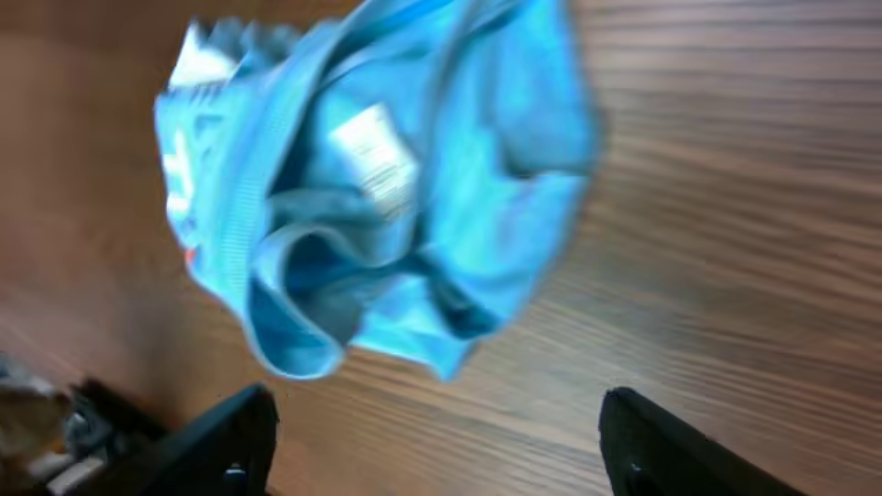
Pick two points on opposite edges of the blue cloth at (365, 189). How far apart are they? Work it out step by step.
Real size: about 20.2 cm
Edge pixels: (168, 189), (585, 189)
Size in pixels = 585 - 168 = 417 px
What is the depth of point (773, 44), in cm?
16.3
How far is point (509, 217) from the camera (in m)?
0.188
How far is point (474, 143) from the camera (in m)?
0.182
